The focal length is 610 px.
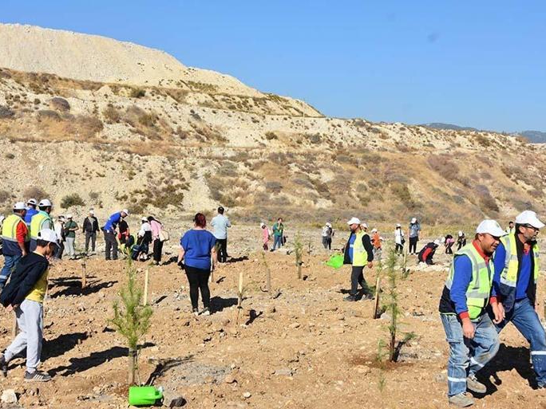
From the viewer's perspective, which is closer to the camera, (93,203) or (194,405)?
(194,405)

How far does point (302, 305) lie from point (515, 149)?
2425 inches

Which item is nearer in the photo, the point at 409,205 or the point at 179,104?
the point at 409,205

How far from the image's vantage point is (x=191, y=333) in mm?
8662

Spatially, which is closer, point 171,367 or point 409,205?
point 171,367

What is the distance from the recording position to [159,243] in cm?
1502

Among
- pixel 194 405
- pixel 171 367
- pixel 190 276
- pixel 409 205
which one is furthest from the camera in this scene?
pixel 409 205

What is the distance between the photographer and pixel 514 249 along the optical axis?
5.95 meters

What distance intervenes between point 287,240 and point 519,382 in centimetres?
1993

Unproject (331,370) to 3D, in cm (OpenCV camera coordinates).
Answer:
(67, 189, 700)

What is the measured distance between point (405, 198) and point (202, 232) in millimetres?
37197

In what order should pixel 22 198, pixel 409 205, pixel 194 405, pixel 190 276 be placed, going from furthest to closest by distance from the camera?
pixel 409 205
pixel 22 198
pixel 190 276
pixel 194 405

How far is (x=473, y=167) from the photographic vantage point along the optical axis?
54.9 m

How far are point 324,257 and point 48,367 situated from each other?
1171cm

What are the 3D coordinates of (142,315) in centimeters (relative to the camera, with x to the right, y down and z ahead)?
(-140, 119, 656)

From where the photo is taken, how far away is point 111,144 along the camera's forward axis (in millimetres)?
41651

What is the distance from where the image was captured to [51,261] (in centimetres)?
1408

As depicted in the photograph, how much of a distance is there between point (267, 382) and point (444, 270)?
9834 mm

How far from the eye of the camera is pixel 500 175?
5472 centimetres

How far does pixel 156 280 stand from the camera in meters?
13.0

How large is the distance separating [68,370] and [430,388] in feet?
13.2

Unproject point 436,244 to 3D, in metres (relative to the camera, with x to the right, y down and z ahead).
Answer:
(4.94, 1.21, 18.64)

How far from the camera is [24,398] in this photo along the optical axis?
604cm
